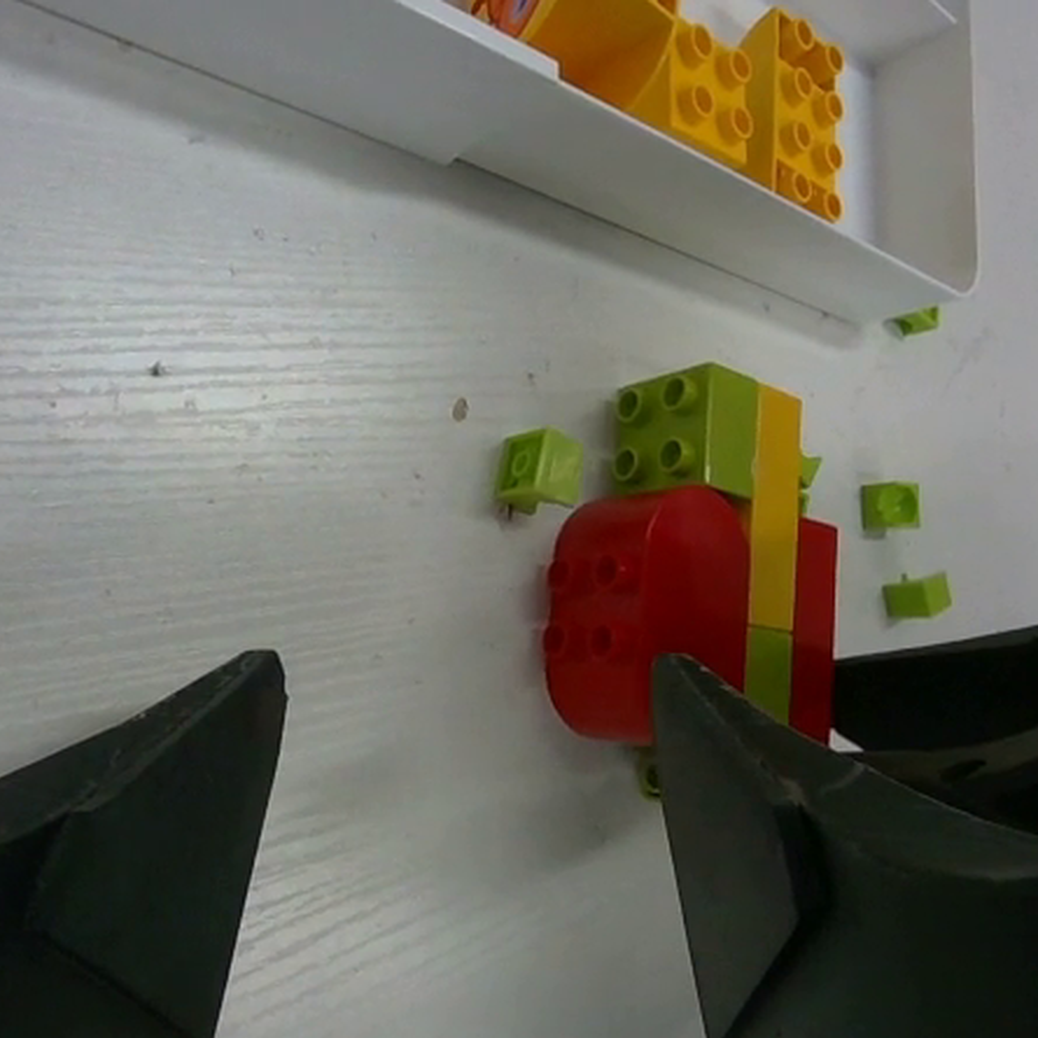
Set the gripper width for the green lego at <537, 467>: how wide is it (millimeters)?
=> approximately 20 mm
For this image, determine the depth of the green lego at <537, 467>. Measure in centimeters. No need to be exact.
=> approximately 21 cm
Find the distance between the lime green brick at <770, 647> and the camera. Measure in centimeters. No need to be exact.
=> approximately 23 cm
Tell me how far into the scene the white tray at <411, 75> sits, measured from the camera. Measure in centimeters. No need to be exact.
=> approximately 18 cm
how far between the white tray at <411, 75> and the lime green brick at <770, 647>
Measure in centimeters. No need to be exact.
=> approximately 16 cm
